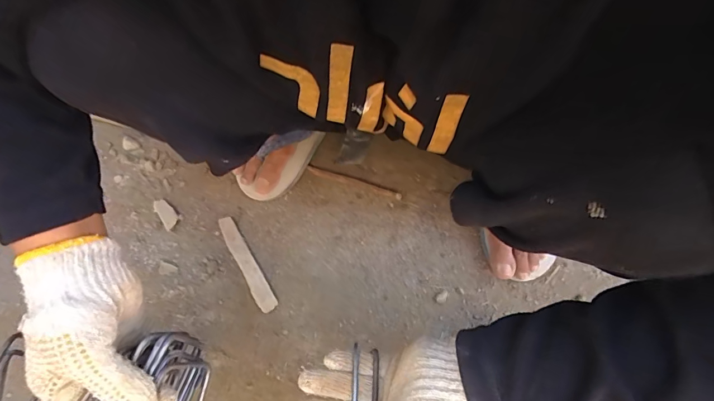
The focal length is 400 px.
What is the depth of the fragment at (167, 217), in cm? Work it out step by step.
Edges: (153, 201), (172, 229)
Actual size: about 4.9 cm
Size in pixels = sqrt((172 - 153)^2 + (229 - 201)^2) = 34 px
Depth = focal length * actual size / size in pixels = 400 * 4.9 / 34 = 57.6 cm
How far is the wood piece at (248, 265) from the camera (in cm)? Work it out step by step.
Edges: (221, 218), (271, 311)
Actual size: about 14.5 cm
Size in pixels = sqrt((271 - 221)^2 + (311 - 218)^2) = 106 px
Depth = focal length * actual size / size in pixels = 400 * 14.5 / 106 = 54.7 cm
